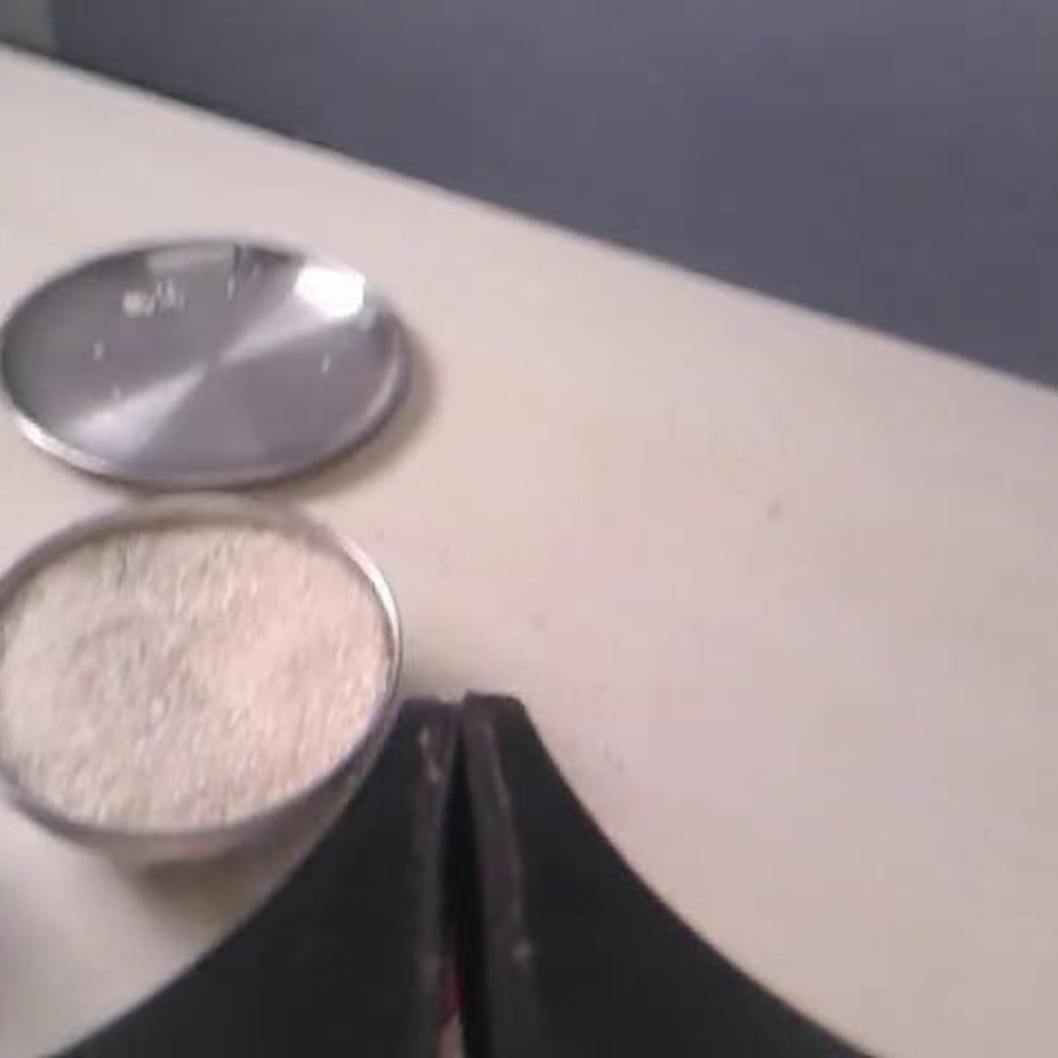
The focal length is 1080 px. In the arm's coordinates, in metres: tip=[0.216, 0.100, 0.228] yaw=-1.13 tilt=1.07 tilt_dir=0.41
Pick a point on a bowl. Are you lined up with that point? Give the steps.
Bowl: pixel (135, 847)
Going straight down, the gripper lands: below the image
Error right in the image ≈ -0.078 m
Error up in the image ≈ 0.069 m
Image right, in the arm's axes = (cos(yaw), sin(yaw)) = (cos(-1.13), sin(-1.13)) = (0.427, -0.904)
Image up, in the arm's axes = (-sin(yaw), cos(yaw)) = (0.904, 0.427)
Move = error right · image right + error up · image up = -0.078 · (0.427, -0.904) + 0.069 · (0.904, 0.427) = (0.029, 0.100) m
Target = tip + move = (0.216, 0.100) + (0.029, 0.100) = (0.245, 0.200) m
Length of the move = √(0.029² + 0.100²) = 0.104 m
Lined up (within 0.02 m)? 0.104 ≥ 0.02, so no
